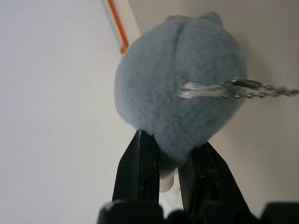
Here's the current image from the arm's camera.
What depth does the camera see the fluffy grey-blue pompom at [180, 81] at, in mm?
That's 67 millimetres.

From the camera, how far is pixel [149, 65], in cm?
Approximately 7.2 centimetres.

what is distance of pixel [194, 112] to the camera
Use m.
Close to 0.065 metres.

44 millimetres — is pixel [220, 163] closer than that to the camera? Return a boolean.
false

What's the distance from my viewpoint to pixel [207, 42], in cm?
Depth: 6.7 centimetres.

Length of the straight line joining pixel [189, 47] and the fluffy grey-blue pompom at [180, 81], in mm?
Looks like 13 millimetres.

